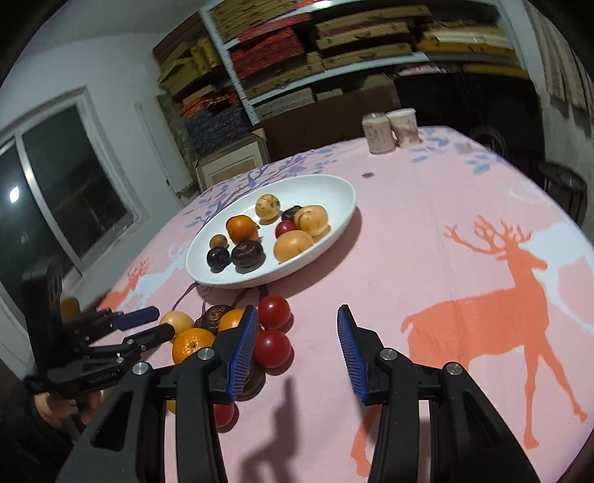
What's the range from the camera to the surface at (188, 232)? Reply in plain English.
=> Maybe 48.5 cm.
How far into the scene is the surface at (278, 389), counting from the camera? Reply in plain English.
=> About 15.0 cm from the camera.
Depth reading at the surface at (347, 441)? Reply in plain English.
=> 10.2 cm, roughly.
